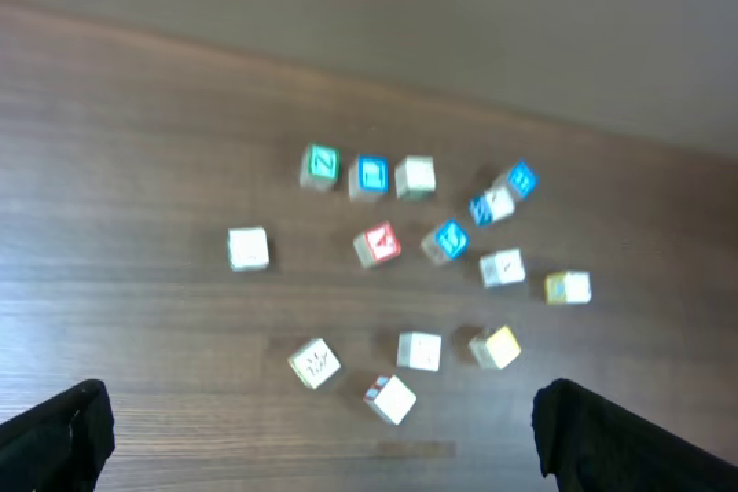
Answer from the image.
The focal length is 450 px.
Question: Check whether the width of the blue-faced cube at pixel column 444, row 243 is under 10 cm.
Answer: yes

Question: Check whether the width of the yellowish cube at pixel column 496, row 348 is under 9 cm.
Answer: yes

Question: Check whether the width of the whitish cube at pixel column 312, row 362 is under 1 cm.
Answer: no

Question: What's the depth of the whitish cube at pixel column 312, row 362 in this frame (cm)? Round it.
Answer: 38

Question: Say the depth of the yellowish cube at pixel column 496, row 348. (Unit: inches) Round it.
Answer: 17

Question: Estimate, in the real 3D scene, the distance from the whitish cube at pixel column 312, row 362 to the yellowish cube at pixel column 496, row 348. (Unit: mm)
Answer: 182

